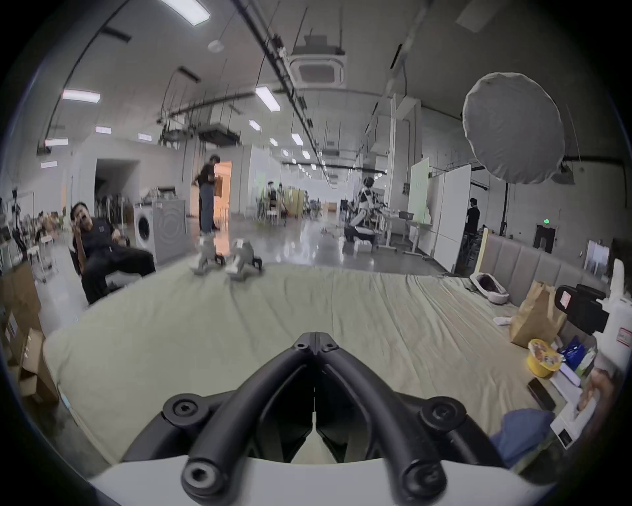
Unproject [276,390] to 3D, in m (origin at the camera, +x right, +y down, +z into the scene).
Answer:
(-0.017, 0.057, 0.063)

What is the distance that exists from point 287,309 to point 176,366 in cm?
39.9

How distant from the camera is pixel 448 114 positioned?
4.310 meters

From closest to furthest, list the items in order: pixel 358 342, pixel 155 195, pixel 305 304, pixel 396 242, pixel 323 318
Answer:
pixel 358 342, pixel 323 318, pixel 305 304, pixel 155 195, pixel 396 242

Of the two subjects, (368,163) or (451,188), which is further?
(368,163)

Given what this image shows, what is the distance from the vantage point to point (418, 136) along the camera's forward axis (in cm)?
485.8

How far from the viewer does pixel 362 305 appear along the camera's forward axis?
692 mm

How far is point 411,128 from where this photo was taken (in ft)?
15.808

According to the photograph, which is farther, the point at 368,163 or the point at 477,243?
the point at 368,163

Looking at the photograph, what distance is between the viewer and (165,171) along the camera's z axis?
496.8 cm

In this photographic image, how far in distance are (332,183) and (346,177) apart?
59.7 centimetres

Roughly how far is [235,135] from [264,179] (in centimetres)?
220.2

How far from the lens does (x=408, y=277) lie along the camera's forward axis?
1023 mm

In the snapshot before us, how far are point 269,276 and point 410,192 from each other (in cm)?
450.1

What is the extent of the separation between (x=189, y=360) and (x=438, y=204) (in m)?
4.164

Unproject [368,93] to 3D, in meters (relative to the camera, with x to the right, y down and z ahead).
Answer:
(1.696, -5.216, 4.472)

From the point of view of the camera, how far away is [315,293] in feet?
2.530

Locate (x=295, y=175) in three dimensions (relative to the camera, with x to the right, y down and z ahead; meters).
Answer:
(-0.821, -3.125, 7.010)

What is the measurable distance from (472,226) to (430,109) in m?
4.829

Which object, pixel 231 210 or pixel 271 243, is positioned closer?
pixel 271 243

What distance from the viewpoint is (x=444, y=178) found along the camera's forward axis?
290.2cm

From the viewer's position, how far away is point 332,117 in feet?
19.466

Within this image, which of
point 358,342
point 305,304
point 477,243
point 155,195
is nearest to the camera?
point 358,342
